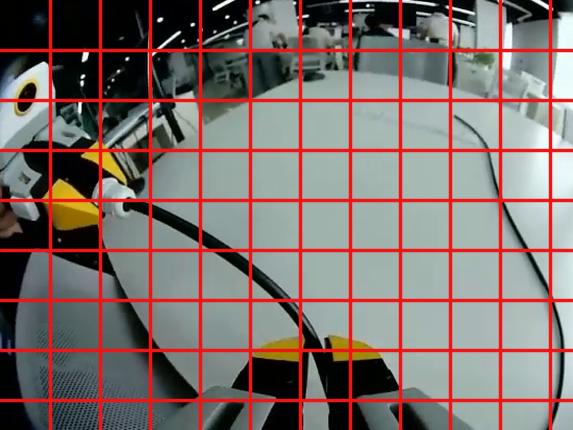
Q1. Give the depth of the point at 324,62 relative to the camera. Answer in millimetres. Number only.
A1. 2386

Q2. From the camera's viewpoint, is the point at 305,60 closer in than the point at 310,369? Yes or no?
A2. no

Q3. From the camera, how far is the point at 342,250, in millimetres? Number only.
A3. 227

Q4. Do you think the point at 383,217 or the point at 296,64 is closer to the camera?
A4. point at 383,217

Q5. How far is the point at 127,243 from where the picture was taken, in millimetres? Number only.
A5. 332

